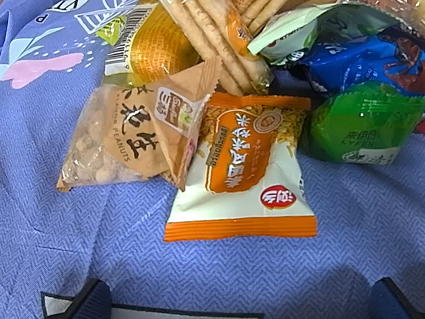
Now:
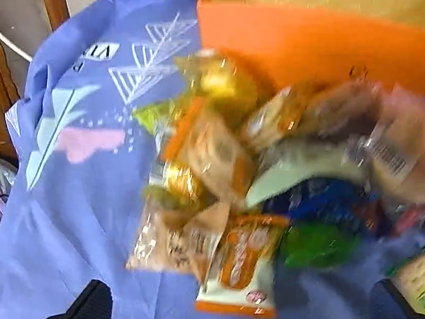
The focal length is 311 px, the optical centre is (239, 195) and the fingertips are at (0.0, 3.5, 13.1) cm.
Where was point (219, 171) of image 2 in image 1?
[206, 4]
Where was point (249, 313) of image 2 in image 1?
[268, 232]
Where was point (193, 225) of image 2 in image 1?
[163, 86]
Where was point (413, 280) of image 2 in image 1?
out of view
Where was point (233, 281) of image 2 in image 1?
[232, 182]
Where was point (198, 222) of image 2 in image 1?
[172, 83]
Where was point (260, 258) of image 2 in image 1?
[275, 144]
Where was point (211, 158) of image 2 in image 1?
out of view
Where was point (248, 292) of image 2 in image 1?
[264, 190]
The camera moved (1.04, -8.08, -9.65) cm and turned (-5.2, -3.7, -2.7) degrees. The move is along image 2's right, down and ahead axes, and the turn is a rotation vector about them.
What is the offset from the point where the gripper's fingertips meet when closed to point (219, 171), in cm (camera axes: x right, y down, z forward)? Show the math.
Same point in image 1: (206, 4)
Lens distortion: too large to triangulate
Estimated depth: about 21.2 cm
Right of the camera = (x - centre x) * depth / focal length = (219 - 239) * 21.2 / 311 = -1.4 cm
Down from the camera = (y - centre y) * depth / focal length = (171 - 195) * 21.2 / 311 = -1.6 cm
Offset = (right, down, depth) - fingertips = (-1.4, -1.6, 21.2) - (0.0, 3.5, 13.1) = (-1.4, -5.1, 8.1) cm
Between the fingers? no
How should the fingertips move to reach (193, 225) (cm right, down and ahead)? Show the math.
Same point in image 1: (163, 86)
Lens distortion: significant, but it mostly cancels in the depth
Corrected for the turn = (163, 86) rotated by (5.2, 3.7, 2.7) degrees = (188, 52)
Disparity in y = 52 - 225 = -173 px
Pixels from centre = 52 - 195 = -143 px
Depth = (focal length * move down - pixels from centre * move ahead) / disparity = (311 * (-8.08) - (-143) * (-9.65)) / (-173) = (-2512.88 - 1379.95) / (-173) = -3892.83 / (-173) = 22.5 cm
Right of the camera = (x - centre x) * depth / focal length = (193 - 239) * 22.5 / 311 = -3.3 cm
Down from the camera = (y - centre y) * depth / focal length = (225 - 195) * 22.5 / 311 = 2.2 cm
Offset = (right, down, depth) - fingertips = (-3.3, 2.2, 22.5) - (0.0, 3.5, 13.1) = (-3.3, -1.3, 9.4) cm
Between the fingers? no
